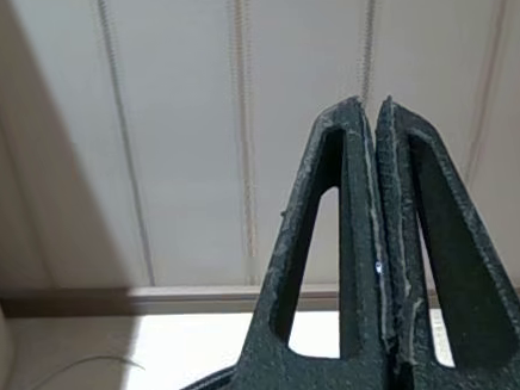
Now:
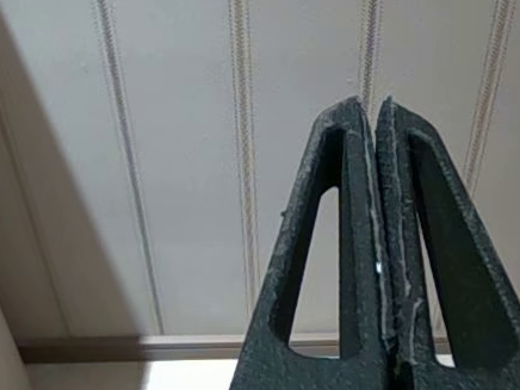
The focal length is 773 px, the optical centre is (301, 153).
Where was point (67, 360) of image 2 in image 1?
[52, 315]
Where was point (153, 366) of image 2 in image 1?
[143, 321]
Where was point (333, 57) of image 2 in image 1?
out of view
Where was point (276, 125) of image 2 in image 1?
[275, 41]
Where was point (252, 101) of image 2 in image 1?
[249, 13]
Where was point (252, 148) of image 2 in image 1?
[249, 69]
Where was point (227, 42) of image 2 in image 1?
out of view
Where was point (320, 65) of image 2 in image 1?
out of view
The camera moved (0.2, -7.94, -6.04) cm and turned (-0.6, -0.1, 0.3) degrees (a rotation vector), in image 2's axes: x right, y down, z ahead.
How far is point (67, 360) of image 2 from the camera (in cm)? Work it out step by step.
In image 1: (52, 315)
Lens distortion: small
Corrected for the turn = (52, 315) rotated by (0.6, 0.1, -0.3) degrees = (55, 308)
Shift in y = 308 − 360 = -52 px
Pixels from centre = 308 − 153 = 155 px
Depth = (focal length × move down − pixels from centre × move ahead) ÷ shift = (773 × (-7.94) − 155 × (-6.04)) ÷ (-52) = (-6137.62 − (-936.2)) ÷ (-52) = -5201.42 ÷ (-52) = 100.0 cm
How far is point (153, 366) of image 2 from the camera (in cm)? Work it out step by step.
In image 1: (143, 321)
Lens distortion: small
Corrected for the turn = (143, 321) rotated by (0.6, 0.1, -0.3) degrees = (146, 313)
Shift in y = 313 − 366 = -53 px
Pixels from centre = 313 − 153 = 160 px
Depth = (focal length × move down − pixels from centre × move ahead) ÷ shift = (773 × (-7.94) − 160 × (-6.04)) ÷ (-53) = (-6137.62 − (-966.4)) ÷ (-53) = -5171.22 ÷ (-53) = 97.6 cm
